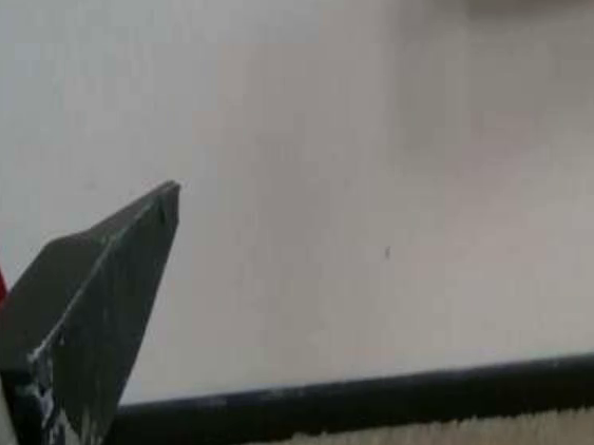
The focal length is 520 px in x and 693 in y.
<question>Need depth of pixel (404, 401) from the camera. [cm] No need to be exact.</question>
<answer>53 cm</answer>
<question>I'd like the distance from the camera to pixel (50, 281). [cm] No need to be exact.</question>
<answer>9 cm</answer>
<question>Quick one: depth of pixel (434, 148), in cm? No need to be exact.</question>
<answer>42 cm</answer>
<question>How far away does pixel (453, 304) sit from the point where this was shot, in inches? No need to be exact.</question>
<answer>19 in</answer>
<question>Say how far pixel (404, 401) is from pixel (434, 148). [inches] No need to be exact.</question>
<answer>8 in</answer>
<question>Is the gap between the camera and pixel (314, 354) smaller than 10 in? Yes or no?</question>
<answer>no</answer>
